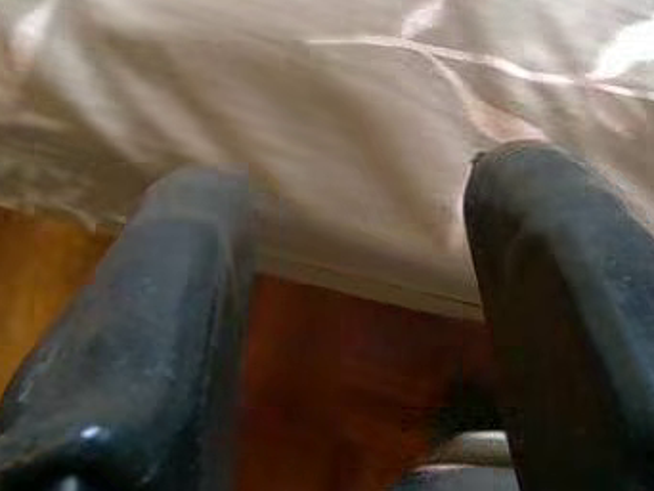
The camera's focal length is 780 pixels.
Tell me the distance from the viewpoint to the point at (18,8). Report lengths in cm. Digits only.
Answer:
30.8
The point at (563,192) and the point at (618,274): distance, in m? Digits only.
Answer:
0.014
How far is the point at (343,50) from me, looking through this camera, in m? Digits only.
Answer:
0.297
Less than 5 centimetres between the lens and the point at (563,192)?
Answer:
no
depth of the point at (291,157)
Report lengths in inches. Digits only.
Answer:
12.5
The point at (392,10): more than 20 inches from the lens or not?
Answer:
no
